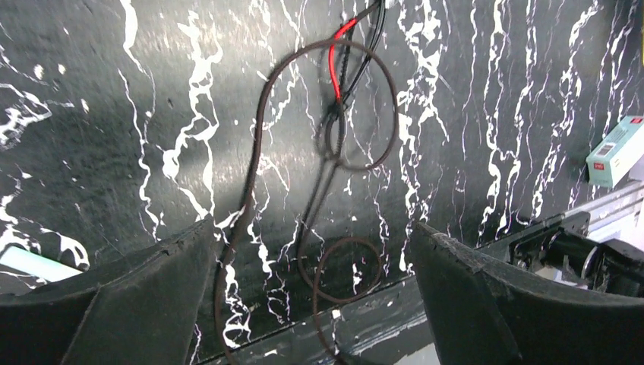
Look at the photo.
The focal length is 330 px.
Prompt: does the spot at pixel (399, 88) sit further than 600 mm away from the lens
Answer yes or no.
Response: no

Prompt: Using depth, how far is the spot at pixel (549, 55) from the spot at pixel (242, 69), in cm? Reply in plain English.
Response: The straight-line distance between the spot at pixel (549, 55) and the spot at pixel (242, 69) is 39.1 cm.

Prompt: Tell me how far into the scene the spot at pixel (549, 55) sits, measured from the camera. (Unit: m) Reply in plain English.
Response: The depth of the spot at pixel (549, 55) is 0.408 m.

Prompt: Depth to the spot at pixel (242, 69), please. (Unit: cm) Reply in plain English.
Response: The camera is separated from the spot at pixel (242, 69) by 24.8 cm.

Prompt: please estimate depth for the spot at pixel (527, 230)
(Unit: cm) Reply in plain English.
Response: The spot at pixel (527, 230) sits 49.1 cm from the camera.

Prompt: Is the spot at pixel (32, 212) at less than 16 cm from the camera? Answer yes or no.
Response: no

